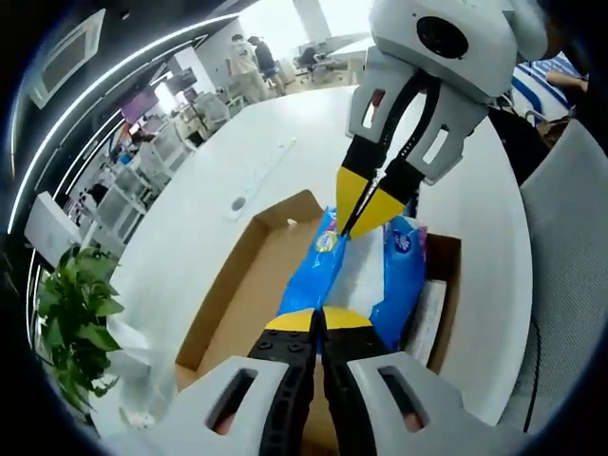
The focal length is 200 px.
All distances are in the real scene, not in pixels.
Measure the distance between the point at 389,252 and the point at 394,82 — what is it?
0.368 feet

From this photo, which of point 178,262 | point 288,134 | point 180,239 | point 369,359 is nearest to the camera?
point 369,359

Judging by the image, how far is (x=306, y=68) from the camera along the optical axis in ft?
11.34

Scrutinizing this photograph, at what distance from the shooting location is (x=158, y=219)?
1.891ft

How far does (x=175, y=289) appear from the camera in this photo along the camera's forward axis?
1.172ft

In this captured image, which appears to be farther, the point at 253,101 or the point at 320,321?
the point at 253,101

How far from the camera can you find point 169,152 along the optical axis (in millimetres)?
1695

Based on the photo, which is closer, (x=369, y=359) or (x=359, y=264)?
(x=369, y=359)

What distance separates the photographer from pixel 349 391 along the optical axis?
4.3 centimetres

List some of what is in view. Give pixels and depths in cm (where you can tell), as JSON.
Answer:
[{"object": "open brown cardboard shoe box", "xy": [226, 277], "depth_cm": 29.0}, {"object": "round white table", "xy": [229, 171], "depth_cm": 56.2}, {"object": "grey chair", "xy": [570, 266]}, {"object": "potted plant", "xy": [81, 304]}]

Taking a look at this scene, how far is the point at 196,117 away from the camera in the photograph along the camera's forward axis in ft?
10.44

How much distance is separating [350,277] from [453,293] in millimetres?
110

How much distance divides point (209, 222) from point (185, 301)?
0.656 ft

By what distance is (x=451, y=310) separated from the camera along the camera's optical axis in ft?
0.44

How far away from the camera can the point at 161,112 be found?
145.74 inches

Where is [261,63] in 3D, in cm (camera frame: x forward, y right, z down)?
(322.1, -109.3, -334.4)

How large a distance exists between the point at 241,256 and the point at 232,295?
69 mm

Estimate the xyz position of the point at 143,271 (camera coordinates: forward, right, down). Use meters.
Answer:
(0.439, -0.518, 0.156)
